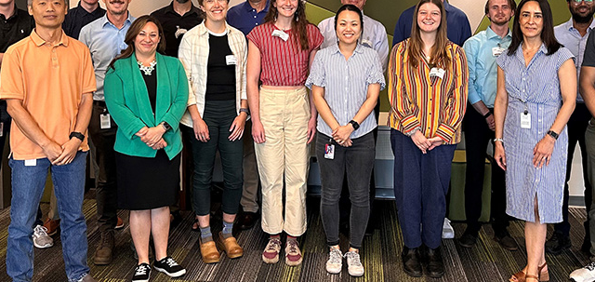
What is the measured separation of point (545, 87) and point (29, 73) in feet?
8.58

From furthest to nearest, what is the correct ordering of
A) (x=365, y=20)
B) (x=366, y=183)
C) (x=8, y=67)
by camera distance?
1. (x=365, y=20)
2. (x=366, y=183)
3. (x=8, y=67)

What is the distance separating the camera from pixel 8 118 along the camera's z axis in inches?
158

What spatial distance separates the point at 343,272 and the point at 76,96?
1.81 metres

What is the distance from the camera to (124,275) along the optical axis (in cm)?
365

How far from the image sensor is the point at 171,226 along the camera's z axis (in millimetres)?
4552

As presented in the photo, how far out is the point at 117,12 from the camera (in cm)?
385

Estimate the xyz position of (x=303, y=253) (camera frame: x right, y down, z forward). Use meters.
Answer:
(0.04, 0.74, 3.99)

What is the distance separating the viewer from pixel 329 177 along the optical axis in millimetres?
3617

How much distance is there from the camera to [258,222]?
15.2 feet

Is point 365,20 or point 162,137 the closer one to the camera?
point 162,137

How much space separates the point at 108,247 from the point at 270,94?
4.66 ft

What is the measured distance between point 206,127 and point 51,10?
42.6 inches

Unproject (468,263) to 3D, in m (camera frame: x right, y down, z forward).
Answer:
(1.08, 0.78, 3.80)

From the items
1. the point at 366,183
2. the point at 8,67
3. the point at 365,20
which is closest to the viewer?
the point at 8,67

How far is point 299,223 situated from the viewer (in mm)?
3787

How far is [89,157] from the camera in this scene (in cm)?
525

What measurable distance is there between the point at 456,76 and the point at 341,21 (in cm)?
72

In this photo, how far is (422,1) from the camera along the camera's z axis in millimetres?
3366

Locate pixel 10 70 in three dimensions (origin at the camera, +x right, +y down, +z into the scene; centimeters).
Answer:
(-137, -34, 298)

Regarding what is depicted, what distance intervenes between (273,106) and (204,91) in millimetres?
425
